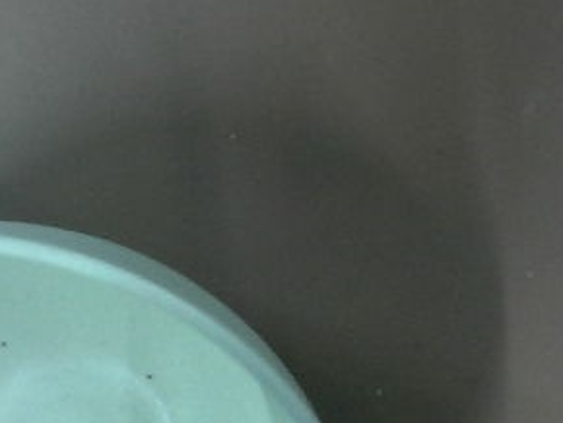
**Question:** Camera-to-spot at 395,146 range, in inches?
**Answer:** 7.4 inches

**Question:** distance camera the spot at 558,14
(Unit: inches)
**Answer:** 7.1 inches

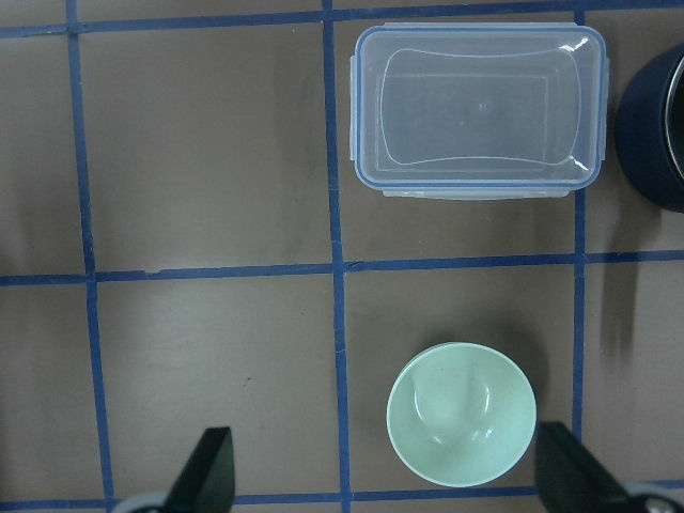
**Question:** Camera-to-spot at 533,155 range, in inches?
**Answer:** 15.9 inches

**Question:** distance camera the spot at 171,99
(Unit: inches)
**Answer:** 18.8 inches

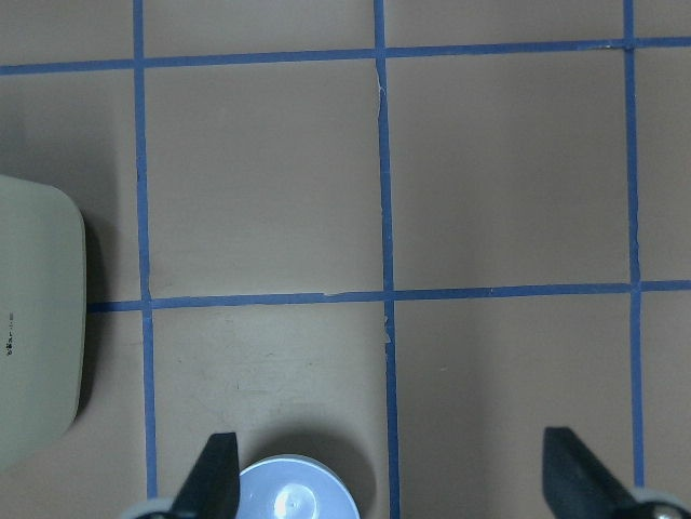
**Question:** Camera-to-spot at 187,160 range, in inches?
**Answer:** 19.6 inches

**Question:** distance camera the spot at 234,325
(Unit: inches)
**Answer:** 19.6 inches

